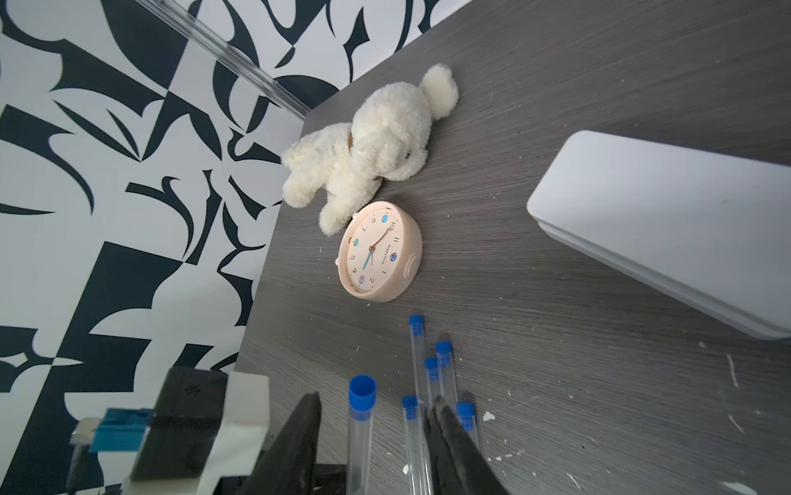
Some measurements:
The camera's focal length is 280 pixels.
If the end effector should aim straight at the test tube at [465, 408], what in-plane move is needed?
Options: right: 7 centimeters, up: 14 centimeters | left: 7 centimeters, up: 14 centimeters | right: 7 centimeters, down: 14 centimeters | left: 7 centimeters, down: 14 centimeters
right: 7 centimeters, down: 14 centimeters

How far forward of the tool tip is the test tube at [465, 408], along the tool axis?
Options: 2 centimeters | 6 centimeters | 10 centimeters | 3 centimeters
10 centimeters

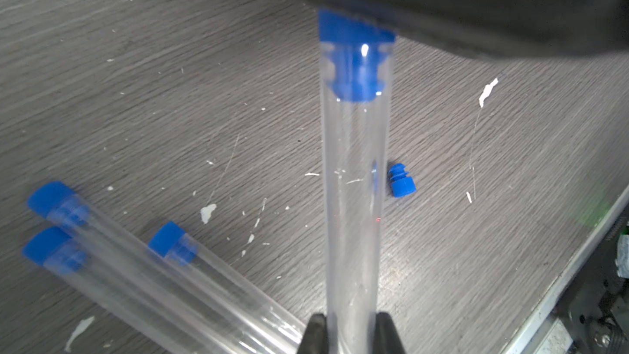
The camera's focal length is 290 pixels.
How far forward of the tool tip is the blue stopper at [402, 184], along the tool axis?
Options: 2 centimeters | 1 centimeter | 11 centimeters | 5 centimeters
11 centimeters

